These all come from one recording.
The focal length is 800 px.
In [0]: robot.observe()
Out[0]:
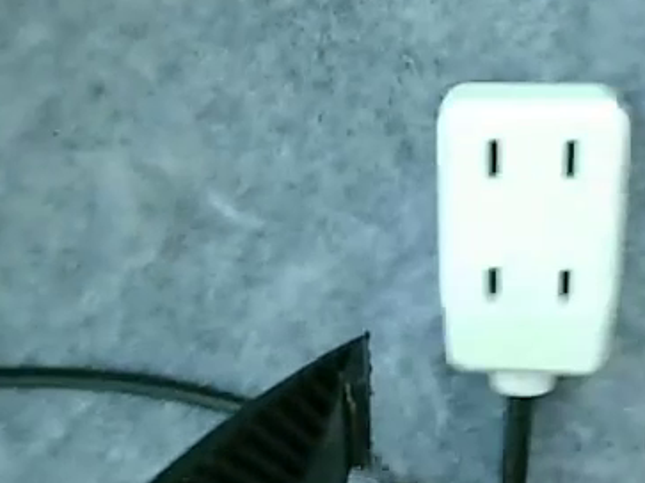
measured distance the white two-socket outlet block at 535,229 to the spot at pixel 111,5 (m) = 0.085
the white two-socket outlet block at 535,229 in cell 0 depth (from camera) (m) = 0.129
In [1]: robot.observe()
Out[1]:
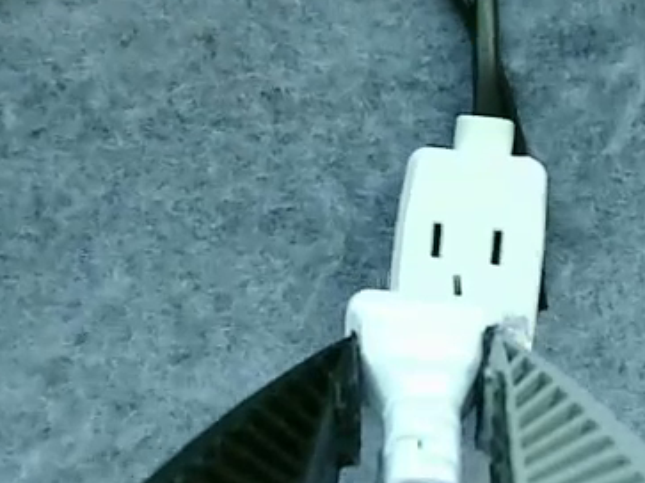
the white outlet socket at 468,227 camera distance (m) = 0.143
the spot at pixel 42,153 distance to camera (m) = 0.180
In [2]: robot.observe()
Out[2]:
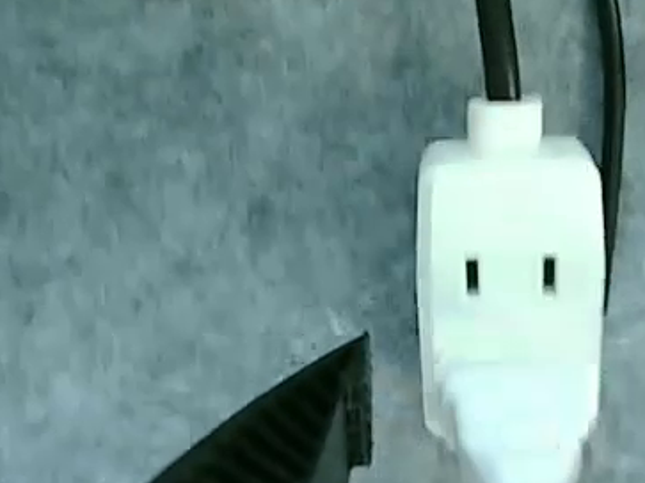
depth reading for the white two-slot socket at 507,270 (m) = 0.117
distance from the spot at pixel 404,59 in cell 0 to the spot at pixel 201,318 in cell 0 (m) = 0.067
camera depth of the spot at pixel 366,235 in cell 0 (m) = 0.154
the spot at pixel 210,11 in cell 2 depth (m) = 0.147
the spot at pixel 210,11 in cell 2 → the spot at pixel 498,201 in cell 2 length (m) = 0.066
